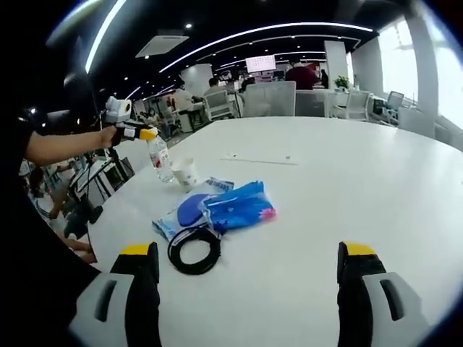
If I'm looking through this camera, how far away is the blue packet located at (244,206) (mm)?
around 318 millimetres
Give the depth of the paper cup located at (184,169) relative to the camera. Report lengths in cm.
around 40.8 centimetres
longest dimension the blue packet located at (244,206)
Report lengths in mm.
around 137 millimetres
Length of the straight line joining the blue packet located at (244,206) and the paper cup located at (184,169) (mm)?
around 208 millimetres
